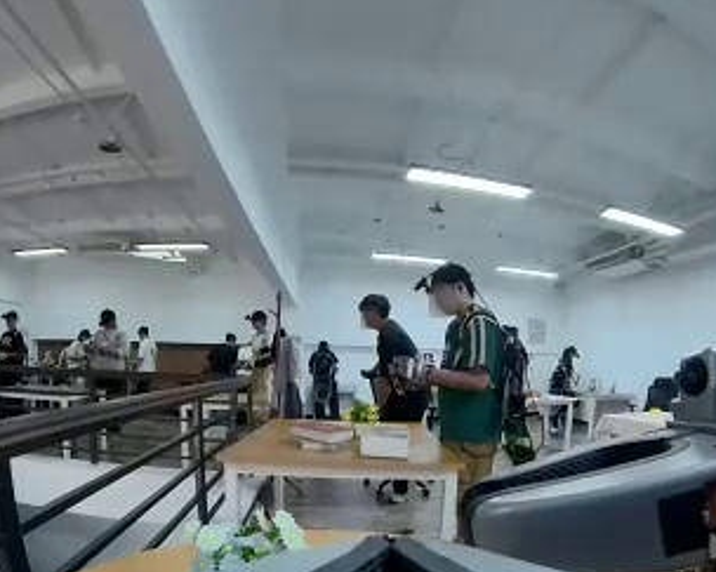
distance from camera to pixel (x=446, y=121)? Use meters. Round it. 3.4
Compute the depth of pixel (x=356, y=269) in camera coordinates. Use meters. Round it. 6.2
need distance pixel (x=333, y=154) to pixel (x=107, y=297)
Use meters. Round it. 4.6
